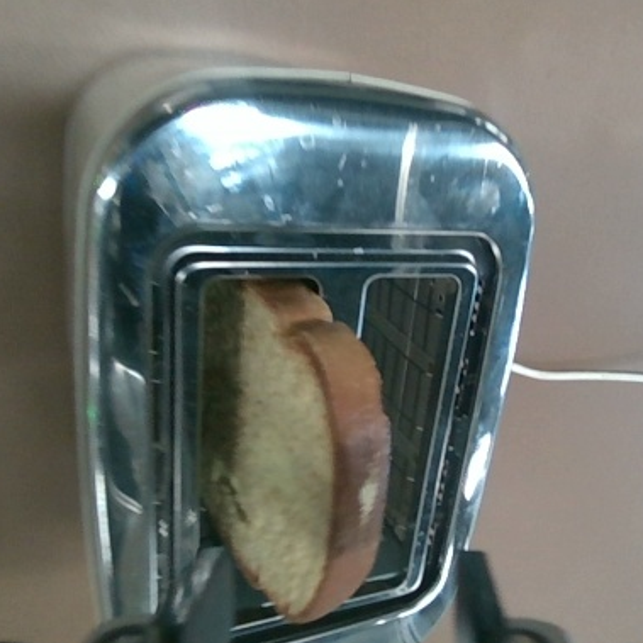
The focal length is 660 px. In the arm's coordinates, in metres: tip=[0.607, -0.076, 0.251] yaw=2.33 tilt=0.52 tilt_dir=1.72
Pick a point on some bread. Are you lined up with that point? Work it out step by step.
Bread: pixel (294, 419)
Spot straight below the gripper: (308, 517)
Gap right in the picture ~ 0.002 m
Gap up in the picture ~ 0.026 m
Picture right, in the arm's axes = (cos(yaw), sin(yaw)) = (cos(2.33), sin(2.33)) = (-0.688, 0.725)
Picture up, in the arm's axes = (-sin(yaw), cos(yaw)) = (-0.725, -0.688)
Move = gap right * picture right + gap up * picture up = 0.002 * (-0.688, 0.725) + 0.026 * (-0.725, -0.688) = (-0.020, -0.016) m
Goal = tip + move = (0.607, -0.076) + (-0.020, -0.016) = (0.587, -0.092) m
Distance to move = sqrt((-0.020)**2 + (-0.016)**2) = 0.026 m
Lined up (within 0.02 m)? 0.026 >= 0.02, so no
